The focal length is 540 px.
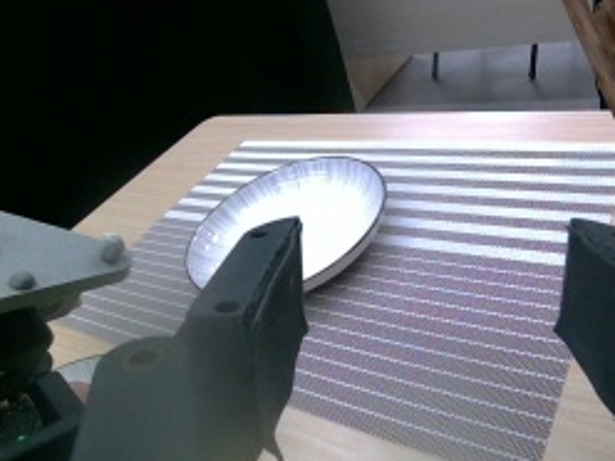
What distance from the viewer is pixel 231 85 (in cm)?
170.3

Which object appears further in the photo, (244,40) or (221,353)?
(244,40)

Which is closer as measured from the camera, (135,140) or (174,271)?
(174,271)

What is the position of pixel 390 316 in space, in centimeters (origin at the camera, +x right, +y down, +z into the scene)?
(5.9, 6.0, 37.6)

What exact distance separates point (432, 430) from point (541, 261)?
14.1 cm

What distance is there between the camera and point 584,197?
38.7 centimetres

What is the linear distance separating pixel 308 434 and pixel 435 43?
1655 millimetres

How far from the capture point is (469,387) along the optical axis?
307 millimetres

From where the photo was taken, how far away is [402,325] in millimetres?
363

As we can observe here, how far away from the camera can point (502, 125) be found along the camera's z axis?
50.4 centimetres

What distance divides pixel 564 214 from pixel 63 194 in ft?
4.016

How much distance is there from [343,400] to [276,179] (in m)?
0.256

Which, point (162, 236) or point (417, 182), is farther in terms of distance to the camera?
point (162, 236)

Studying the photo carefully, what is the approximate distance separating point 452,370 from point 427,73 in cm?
206.7

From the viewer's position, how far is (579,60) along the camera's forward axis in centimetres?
182.8

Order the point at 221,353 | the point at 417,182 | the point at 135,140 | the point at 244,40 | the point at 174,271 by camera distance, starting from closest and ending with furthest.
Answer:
the point at 221,353
the point at 417,182
the point at 174,271
the point at 135,140
the point at 244,40

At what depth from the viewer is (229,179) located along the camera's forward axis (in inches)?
24.79

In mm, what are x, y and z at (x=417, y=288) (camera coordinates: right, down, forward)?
(80, 42, 384)

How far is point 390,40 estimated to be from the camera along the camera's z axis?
1.829 metres

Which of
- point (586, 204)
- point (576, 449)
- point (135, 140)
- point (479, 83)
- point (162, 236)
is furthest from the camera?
point (479, 83)

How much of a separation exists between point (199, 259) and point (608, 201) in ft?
1.096

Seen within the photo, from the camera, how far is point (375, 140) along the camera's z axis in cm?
57.4

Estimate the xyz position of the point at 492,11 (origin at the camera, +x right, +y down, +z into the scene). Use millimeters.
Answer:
(559, -667, 1559)
